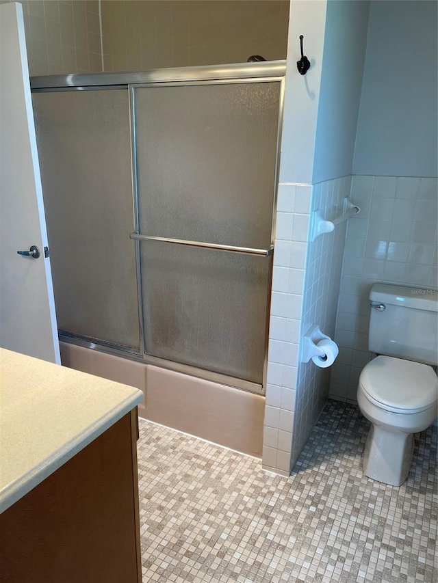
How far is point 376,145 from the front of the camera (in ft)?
7.00

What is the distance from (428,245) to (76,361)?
1.96m

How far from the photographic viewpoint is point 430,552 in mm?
1597

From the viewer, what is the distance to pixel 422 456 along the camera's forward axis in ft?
6.90

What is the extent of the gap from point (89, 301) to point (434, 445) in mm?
1917

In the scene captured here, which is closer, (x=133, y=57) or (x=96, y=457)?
(x=96, y=457)

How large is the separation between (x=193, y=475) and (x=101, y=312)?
3.15ft

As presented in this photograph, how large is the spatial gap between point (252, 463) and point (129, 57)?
243 centimetres

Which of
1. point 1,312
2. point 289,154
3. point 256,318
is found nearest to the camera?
point 289,154

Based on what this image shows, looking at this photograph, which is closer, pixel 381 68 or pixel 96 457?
pixel 96 457

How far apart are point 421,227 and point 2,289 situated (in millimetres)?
2131

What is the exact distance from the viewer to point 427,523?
1720 millimetres

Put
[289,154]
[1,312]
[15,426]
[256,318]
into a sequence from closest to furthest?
[15,426], [289,154], [256,318], [1,312]

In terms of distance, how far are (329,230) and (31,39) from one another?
1.92m

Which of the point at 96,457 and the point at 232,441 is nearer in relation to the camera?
the point at 96,457

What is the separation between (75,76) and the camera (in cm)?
201

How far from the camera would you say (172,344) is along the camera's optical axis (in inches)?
85.8

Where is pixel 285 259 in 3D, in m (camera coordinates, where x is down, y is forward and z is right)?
(-0.12, 1.69, 0.26)

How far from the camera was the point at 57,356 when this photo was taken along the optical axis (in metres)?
2.25

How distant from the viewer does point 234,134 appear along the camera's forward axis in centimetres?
174

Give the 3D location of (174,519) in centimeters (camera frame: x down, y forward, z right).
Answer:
(90, 173, -17)

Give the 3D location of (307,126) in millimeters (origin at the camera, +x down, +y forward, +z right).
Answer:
(-572, 1517, 306)

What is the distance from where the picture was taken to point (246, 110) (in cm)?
170
